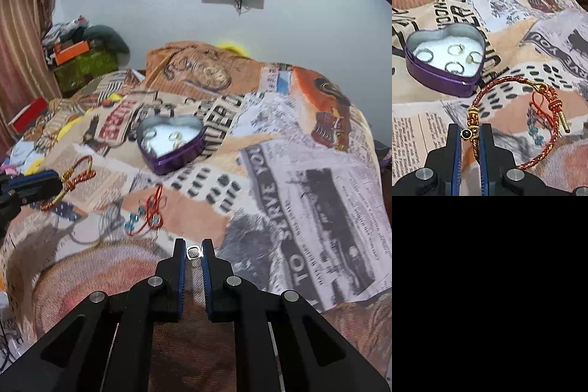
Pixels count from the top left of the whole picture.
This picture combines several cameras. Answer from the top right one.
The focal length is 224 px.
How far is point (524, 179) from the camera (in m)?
0.076
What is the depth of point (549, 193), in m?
0.069
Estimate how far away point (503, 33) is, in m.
0.335
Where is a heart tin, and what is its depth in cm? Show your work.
Position in the image: (445, 58)
Edge pixels: (405, 51), (483, 63)
Size in pixels = sqrt((483 - 405)**2 + (63 - 51)**2) = 79 px
Real size ~ 9.2 cm
Distance from the camera = focal length * real size / size in pixels = 224 * 9.2 / 79 = 26.1 cm
